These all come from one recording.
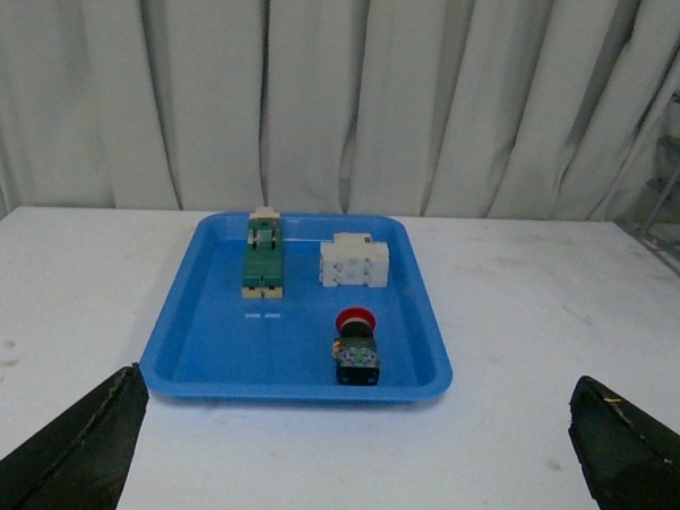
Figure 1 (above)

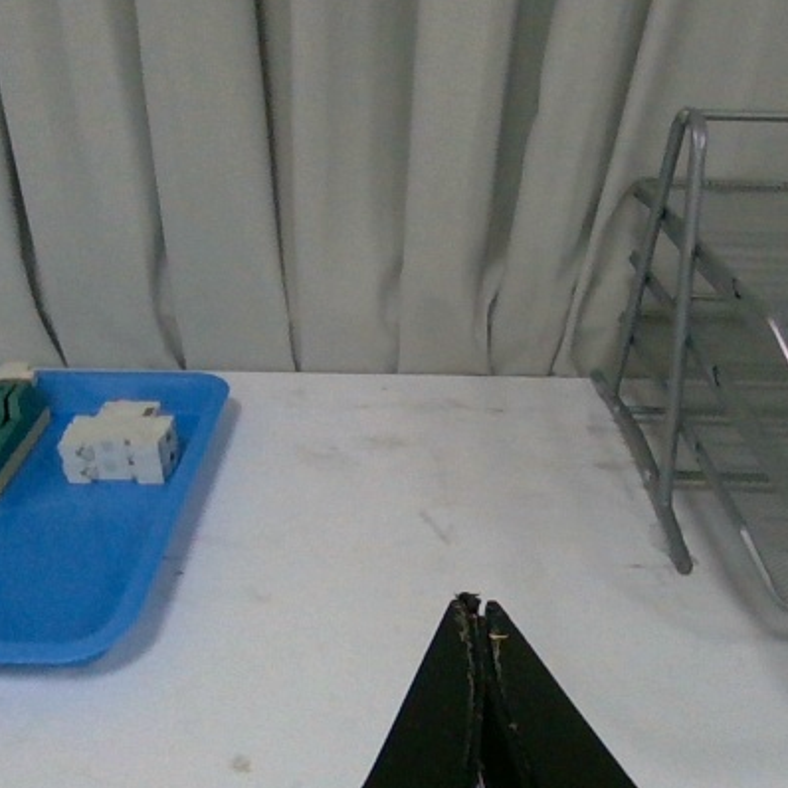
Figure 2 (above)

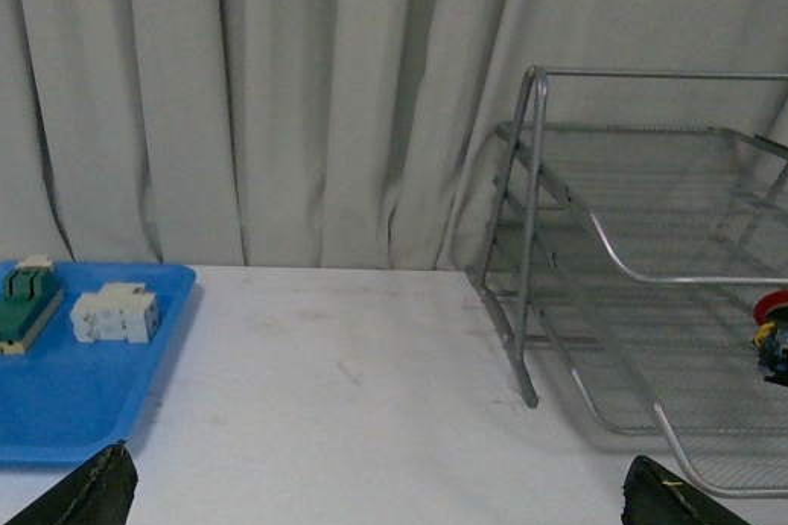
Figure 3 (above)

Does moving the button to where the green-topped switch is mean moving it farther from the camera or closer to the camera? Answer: Farther
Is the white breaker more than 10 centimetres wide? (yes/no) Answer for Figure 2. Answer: No
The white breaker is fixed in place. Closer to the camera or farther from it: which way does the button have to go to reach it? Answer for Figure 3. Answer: Farther
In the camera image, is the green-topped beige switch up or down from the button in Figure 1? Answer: Up
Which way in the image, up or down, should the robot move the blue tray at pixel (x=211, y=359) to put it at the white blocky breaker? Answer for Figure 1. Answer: Up
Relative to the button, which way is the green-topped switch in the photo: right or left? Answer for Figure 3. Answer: Left
